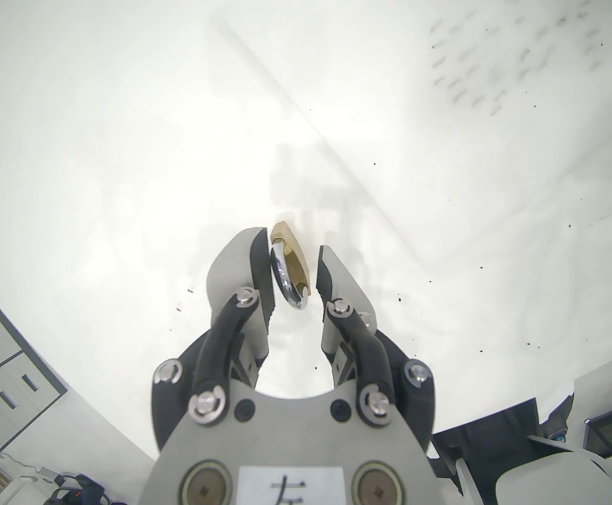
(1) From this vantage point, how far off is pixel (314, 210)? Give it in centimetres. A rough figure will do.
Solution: 16 centimetres, roughly.
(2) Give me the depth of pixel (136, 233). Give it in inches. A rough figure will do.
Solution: Looks like 7 inches.
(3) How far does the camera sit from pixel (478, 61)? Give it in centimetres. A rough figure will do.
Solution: I'd say 12 centimetres.
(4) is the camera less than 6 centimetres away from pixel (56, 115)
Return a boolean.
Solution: False
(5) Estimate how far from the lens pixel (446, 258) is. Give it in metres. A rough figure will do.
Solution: It's roughly 0.16 metres from the lens.
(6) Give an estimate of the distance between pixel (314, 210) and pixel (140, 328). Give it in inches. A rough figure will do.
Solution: Looks like 8 inches.
